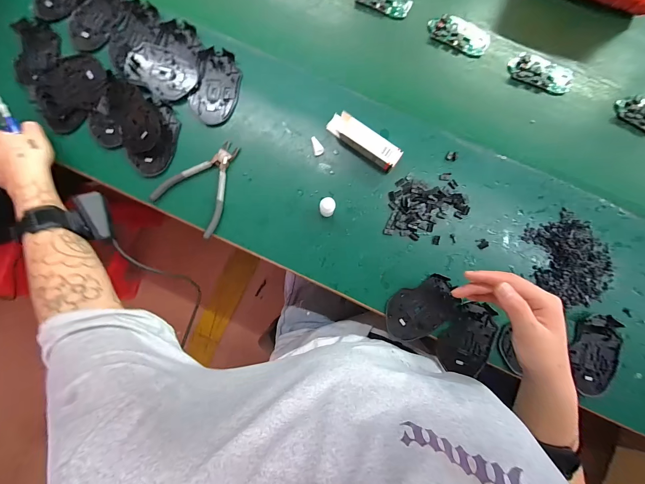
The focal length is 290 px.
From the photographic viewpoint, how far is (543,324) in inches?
11.74

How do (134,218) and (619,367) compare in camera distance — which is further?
(134,218)

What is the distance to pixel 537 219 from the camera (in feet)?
1.464

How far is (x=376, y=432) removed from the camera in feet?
0.733

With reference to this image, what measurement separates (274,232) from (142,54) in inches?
13.68

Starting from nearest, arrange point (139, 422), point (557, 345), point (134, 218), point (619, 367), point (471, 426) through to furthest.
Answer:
point (139, 422) < point (471, 426) < point (557, 345) < point (619, 367) < point (134, 218)

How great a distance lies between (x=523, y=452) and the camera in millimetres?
241

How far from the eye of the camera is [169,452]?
0.190 metres

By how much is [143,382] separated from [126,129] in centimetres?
38.4

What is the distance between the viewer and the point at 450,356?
435 mm

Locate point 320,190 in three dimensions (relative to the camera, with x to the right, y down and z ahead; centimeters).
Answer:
(-0.3, -8.1, 44.8)

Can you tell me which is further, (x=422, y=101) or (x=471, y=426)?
(x=422, y=101)

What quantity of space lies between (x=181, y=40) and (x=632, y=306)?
0.811 metres

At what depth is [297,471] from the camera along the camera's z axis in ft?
0.615

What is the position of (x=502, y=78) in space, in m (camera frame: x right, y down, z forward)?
(0.294, -0.267, 0.468)

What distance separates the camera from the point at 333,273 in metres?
0.441

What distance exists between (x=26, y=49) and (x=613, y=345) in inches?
40.29

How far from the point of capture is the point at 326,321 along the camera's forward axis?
568mm

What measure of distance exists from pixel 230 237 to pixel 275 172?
0.406ft

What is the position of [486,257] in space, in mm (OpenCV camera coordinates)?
(249, 23, 440)

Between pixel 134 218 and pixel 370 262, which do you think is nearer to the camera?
pixel 370 262

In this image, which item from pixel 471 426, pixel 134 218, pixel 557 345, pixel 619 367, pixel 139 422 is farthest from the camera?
pixel 134 218

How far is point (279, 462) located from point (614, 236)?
56.7 centimetres
